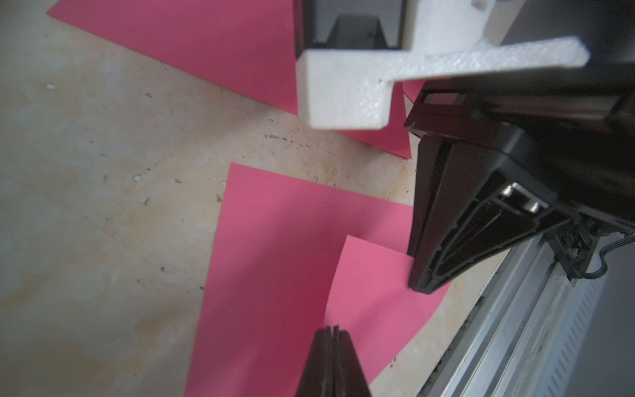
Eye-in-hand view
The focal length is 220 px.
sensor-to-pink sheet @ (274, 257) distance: 15.0 cm
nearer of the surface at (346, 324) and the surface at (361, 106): the surface at (361, 106)
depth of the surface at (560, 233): 26.4 cm
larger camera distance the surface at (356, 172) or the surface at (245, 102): the surface at (356, 172)
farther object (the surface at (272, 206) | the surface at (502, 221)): the surface at (272, 206)
